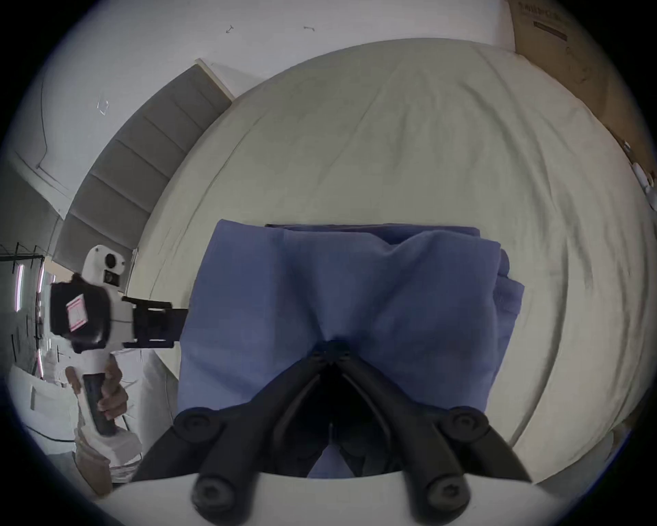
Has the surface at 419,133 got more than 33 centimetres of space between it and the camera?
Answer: No.
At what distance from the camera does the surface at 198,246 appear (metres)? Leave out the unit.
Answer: 0.239
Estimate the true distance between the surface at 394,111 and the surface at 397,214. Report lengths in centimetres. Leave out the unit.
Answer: 16.2
